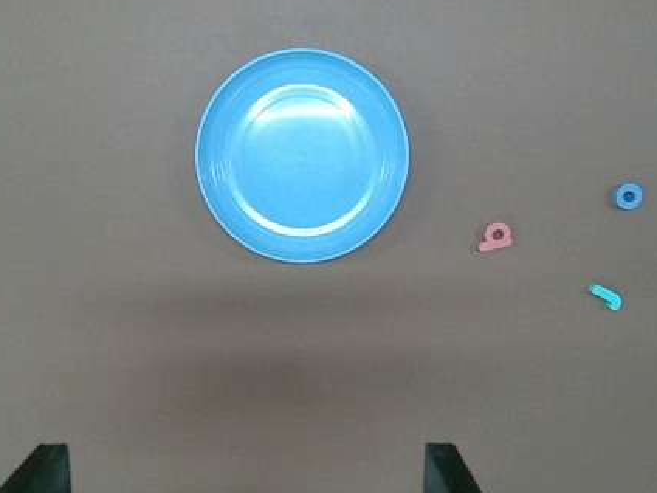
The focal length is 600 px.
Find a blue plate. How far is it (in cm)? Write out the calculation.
Pixel: (301, 141)
Endpoints: (302, 48), (302, 262)
Span in the image = 262 - 48 = 214 px
Actual span ≈ 19.8 cm
Depth = focal length × actual span / span in the image = 600 × 19.8 / 214 = 55.5 cm
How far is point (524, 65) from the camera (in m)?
0.563
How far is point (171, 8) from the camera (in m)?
0.564
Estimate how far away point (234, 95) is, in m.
0.561
